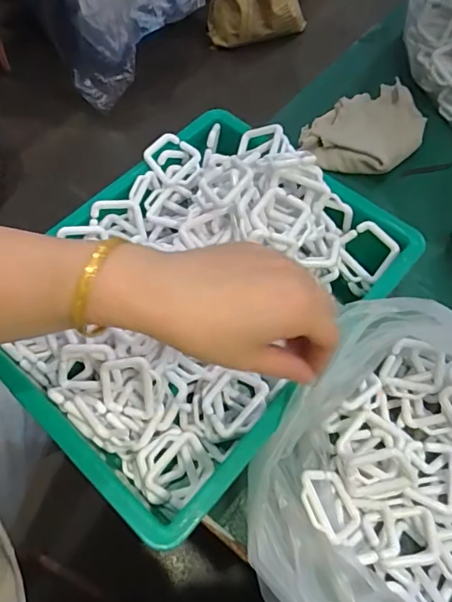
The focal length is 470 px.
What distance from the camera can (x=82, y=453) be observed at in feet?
1.13

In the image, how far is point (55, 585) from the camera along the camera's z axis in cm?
99.0

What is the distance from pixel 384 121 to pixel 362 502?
0.49 m

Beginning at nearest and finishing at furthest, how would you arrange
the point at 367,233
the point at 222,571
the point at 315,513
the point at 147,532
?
1. the point at 147,532
2. the point at 315,513
3. the point at 367,233
4. the point at 222,571

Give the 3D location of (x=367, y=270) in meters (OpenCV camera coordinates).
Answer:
(0.136, -0.029, 0.453)

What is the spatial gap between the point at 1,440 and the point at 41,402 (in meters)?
0.28

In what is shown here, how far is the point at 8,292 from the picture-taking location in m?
0.27

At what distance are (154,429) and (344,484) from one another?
0.520 ft

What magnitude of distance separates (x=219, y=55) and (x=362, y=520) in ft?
6.95

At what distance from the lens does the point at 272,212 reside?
0.43 metres

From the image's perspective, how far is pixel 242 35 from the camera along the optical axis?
1932 mm

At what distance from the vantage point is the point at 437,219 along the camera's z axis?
555 millimetres

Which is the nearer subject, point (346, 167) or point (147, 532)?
point (147, 532)

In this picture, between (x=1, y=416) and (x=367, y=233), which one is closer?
(x=367, y=233)

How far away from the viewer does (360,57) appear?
726 mm

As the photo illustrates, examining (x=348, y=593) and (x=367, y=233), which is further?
(x=367, y=233)

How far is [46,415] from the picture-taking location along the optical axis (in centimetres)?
35.1

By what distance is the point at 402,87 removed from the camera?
0.65 meters

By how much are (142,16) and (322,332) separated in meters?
1.58

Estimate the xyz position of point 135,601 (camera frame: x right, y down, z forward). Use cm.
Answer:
(-18.2, 60.4, 95.4)

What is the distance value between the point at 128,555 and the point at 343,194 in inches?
35.74

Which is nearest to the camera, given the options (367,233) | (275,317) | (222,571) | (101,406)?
(275,317)

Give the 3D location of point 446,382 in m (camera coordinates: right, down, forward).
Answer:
(0.187, 0.069, 0.406)
